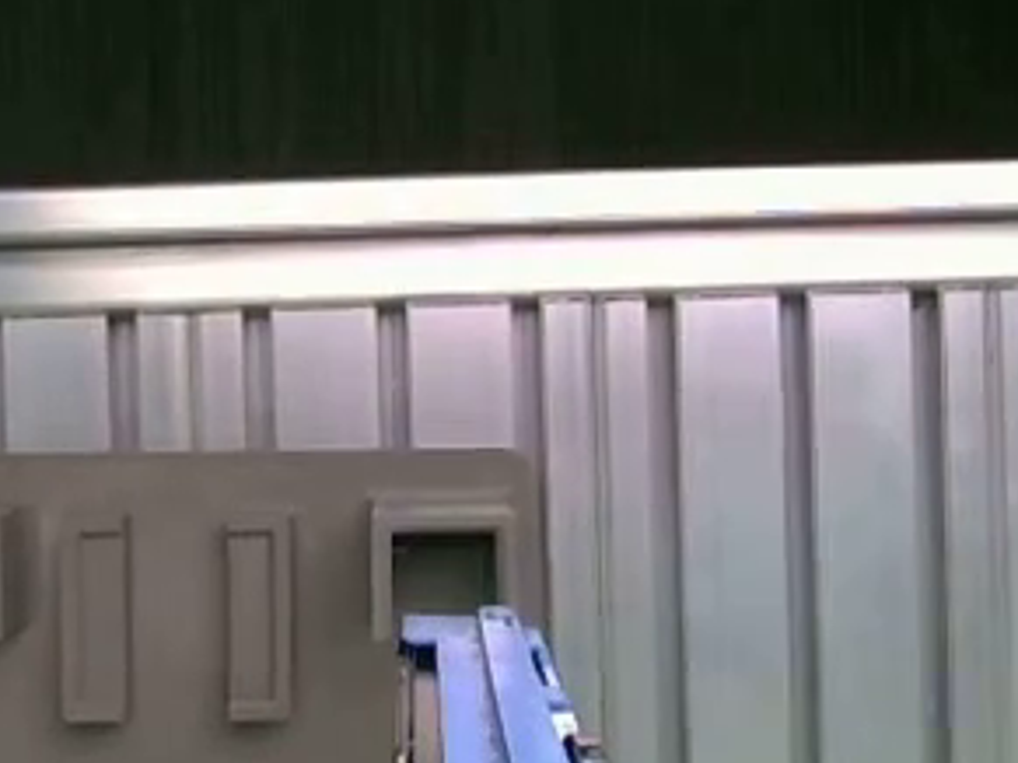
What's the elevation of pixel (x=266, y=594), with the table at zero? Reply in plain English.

Its height is 16 millimetres.

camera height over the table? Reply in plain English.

The camera is at 410 millimetres.

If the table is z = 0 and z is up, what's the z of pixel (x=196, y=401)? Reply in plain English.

It's 0 millimetres up.

